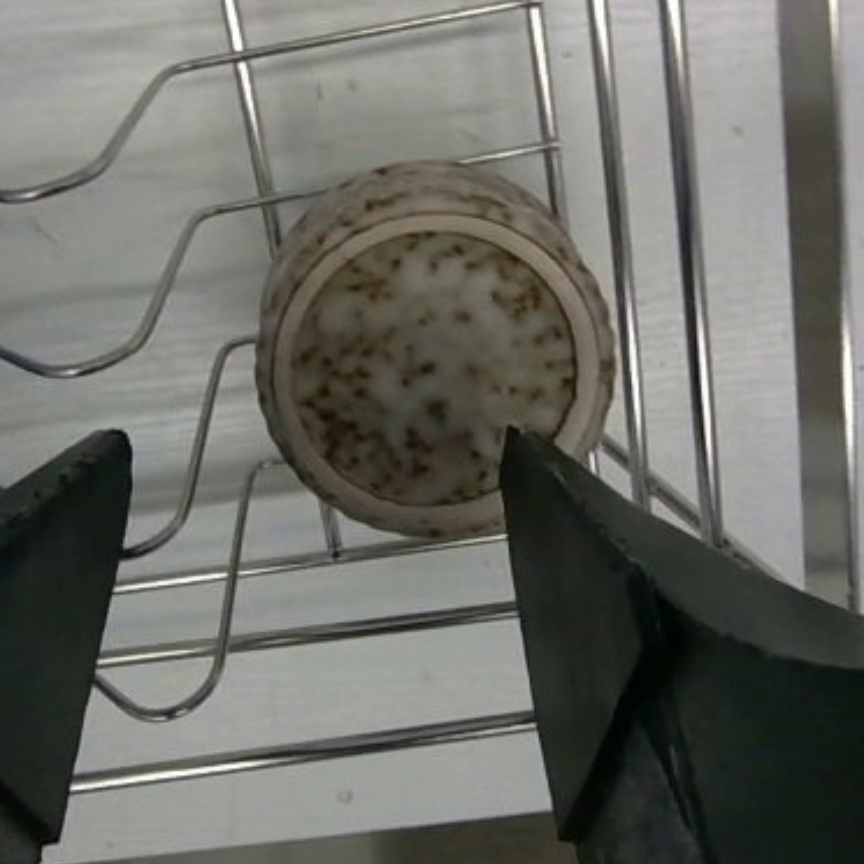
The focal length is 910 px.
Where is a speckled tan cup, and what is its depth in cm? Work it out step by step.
Pixel: (437, 347)
Edges: (436, 163), (436, 537)
Span in pixels = 537 - 163 = 374 px
Real span ≈ 7.0 cm
Depth = focal length · real span / span in pixels = 910 · 7.0 / 374 = 17.0 cm
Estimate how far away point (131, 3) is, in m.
0.211
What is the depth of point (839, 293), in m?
0.222
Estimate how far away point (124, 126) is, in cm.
21.9
